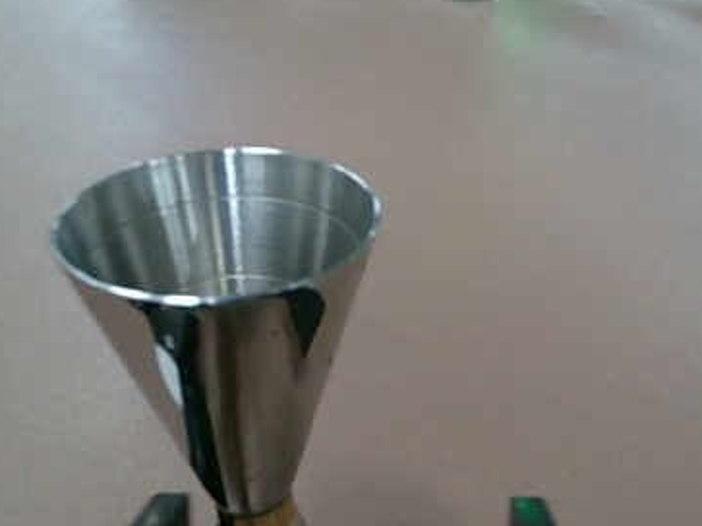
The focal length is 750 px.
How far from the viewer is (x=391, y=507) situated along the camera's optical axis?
0.20 meters

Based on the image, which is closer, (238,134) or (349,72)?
(238,134)

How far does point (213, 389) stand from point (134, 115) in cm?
37.4

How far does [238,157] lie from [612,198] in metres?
0.27

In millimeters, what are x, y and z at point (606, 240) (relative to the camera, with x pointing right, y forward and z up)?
(113, 325, 10)

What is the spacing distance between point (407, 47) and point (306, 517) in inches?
17.31

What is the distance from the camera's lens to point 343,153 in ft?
1.32

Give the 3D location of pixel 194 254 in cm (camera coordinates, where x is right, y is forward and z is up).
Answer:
(-2.7, 13.0, 0.2)

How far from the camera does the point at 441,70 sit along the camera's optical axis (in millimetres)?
525

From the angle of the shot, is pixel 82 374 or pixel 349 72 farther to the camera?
pixel 349 72

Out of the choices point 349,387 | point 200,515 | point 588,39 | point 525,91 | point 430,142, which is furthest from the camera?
point 588,39

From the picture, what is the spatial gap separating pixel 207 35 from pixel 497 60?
0.23 meters

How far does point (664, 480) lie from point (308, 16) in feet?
1.74

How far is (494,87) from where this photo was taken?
0.49 meters

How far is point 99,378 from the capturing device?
0.823ft

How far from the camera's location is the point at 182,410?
11.2 centimetres

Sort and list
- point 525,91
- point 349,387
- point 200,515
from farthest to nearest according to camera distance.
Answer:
point 525,91, point 349,387, point 200,515

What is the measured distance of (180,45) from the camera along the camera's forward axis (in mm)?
569

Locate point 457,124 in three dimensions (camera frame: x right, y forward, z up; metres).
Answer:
(0.063, 0.440, 0.082)

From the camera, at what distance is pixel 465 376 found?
25.0 cm

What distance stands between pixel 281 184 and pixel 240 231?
0.036ft

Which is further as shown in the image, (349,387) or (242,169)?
(349,387)

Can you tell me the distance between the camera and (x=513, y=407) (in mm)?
237
